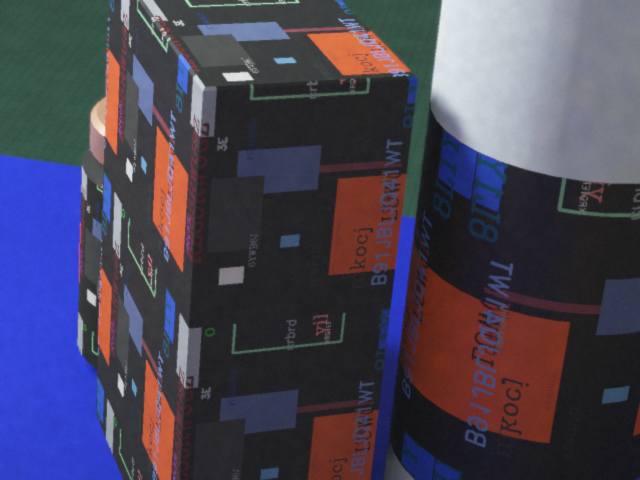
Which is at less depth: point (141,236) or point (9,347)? point (141,236)
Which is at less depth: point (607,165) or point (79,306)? point (607,165)
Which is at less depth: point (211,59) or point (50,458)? point (211,59)
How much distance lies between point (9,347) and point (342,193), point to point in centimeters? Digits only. 21.9
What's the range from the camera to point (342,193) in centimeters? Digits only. 49.9
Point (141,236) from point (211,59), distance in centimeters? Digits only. 8.1
